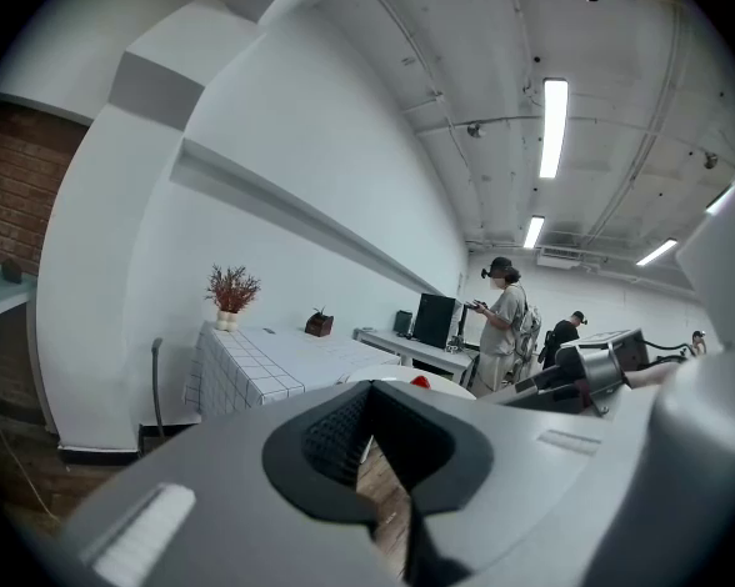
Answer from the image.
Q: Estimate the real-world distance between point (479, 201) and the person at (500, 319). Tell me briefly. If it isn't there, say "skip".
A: Estimated: 8.2 feet.
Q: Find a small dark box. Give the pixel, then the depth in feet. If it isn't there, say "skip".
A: (320, 325), 3.4 feet
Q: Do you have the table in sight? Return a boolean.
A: true
